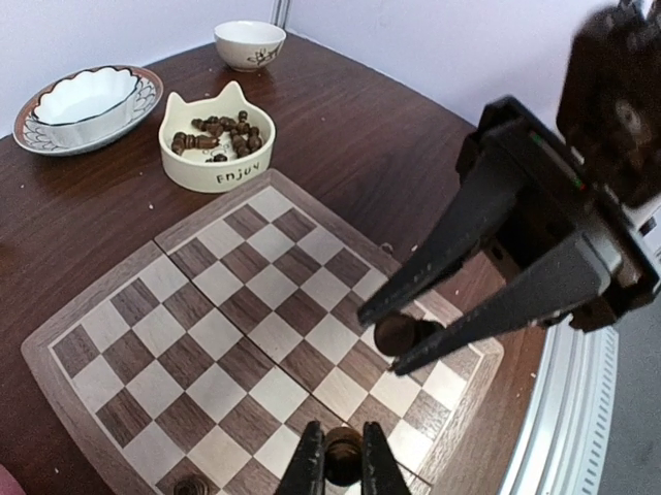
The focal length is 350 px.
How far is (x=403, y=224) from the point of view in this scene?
37.6 centimetres

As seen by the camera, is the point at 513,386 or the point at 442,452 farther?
the point at 513,386

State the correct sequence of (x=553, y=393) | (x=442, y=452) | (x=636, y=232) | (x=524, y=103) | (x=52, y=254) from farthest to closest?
1. (x=524, y=103)
2. (x=553, y=393)
3. (x=52, y=254)
4. (x=442, y=452)
5. (x=636, y=232)

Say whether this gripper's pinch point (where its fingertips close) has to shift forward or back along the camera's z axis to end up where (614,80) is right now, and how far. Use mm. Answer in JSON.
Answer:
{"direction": "back", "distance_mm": 45}

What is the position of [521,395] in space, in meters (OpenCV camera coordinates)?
(0.174, 0.132, 0.287)

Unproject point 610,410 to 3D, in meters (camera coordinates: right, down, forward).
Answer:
(0.315, 0.178, 0.294)

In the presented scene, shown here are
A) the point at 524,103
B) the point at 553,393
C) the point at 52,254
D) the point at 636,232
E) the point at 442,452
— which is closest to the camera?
the point at 636,232

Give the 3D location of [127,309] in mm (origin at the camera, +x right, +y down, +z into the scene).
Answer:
(-156, 38, 221)

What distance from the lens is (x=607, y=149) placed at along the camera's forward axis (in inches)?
2.53

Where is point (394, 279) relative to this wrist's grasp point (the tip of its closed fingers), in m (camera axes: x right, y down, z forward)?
(0.017, -0.045, 0.025)

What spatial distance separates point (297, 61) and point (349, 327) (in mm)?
518

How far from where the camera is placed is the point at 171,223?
11.93 inches

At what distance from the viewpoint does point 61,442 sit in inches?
6.70

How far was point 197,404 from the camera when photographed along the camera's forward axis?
199 mm

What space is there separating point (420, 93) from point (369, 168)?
1.194 feet

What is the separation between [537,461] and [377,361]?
0.624ft

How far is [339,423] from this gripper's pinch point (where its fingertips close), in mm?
136

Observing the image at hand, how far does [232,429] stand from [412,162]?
388 mm

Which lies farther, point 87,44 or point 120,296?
point 87,44

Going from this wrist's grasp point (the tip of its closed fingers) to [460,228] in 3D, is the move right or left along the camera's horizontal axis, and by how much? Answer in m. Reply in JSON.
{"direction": "right", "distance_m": 0.039}

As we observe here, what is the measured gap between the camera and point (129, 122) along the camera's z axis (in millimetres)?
337

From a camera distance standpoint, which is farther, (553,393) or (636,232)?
(553,393)

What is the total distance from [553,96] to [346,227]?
1.658ft

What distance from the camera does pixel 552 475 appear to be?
24.0 cm

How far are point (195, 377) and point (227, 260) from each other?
9.8cm

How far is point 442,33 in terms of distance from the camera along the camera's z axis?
555mm

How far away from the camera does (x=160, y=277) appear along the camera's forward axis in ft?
0.797
